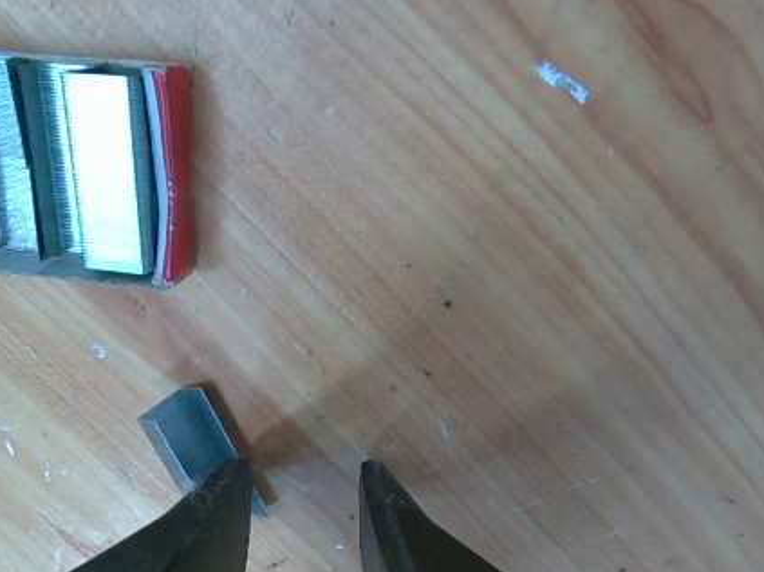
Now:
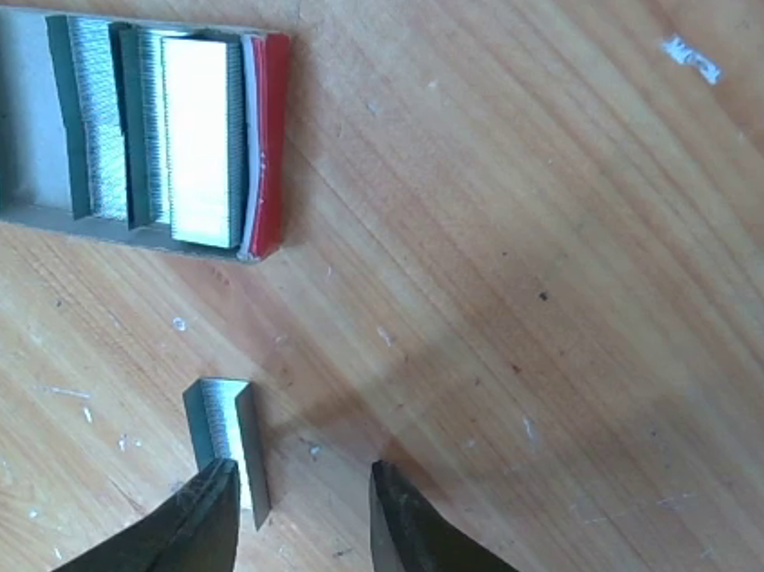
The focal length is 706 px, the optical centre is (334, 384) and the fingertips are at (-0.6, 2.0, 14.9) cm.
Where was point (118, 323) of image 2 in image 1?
[35, 354]
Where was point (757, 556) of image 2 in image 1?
[658, 530]
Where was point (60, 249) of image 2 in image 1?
out of view
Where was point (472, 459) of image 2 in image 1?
[393, 461]
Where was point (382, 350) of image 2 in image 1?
[299, 364]
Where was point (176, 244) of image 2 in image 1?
[89, 273]
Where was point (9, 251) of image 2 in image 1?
out of view
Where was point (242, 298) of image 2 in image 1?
[160, 322]
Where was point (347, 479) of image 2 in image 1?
[276, 490]
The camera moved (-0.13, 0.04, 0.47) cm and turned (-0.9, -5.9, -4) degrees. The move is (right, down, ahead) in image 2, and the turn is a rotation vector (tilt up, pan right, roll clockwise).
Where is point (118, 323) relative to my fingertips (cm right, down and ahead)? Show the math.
Match in image 1: (35, 354)
Lens distortion: small
Corrected for the turn = (35, 354) rotated by (0.9, 5.9, 4) degrees = (120, 327)
Shift in y = 327 − 323 = 4 px, too small to triangulate
Depth ≈ 15.5 cm
Right of the camera = (x − centre x) × depth / focal length = (118 − 334) × 15.5 / 706 = -4.7 cm
Down from the camera = (y − centre y) × depth / focal length = (323 − 384) × 15.5 / 706 = -1.3 cm
From the fingertips = (right, down, depth) − fingertips = (-4.7, -1.3, 15.5) − (-0.6, 2.0, 14.9) = (-4.1, -3.3, 0.6) cm
Between the fingers? no
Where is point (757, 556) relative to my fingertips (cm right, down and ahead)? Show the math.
Match in image 1: (658, 530)
Lens distortion: too large to triangulate
Depth ≈ 13.1 cm
Right of the camera ≈ 8.0 cm
Down from the camera ≈ 3.2 cm
From the fingertips = (right, down, depth) − fingertips = (8.0, 3.2, 13.1) − (-0.6, 2.0, 14.9) = (8.6, 1.2, -1.8) cm
Between the fingers? no
